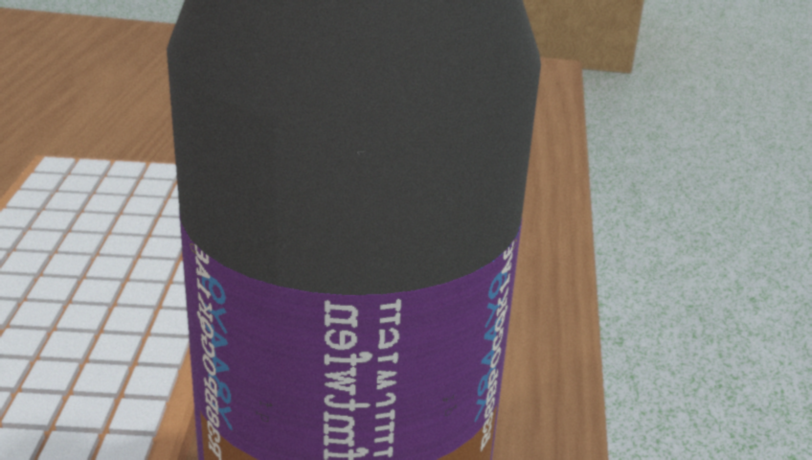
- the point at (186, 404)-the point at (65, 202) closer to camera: The point at (186, 404)
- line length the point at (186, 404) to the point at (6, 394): 7cm
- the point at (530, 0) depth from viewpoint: 273cm
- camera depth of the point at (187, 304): 21cm
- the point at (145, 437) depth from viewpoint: 34cm
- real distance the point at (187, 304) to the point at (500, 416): 20cm
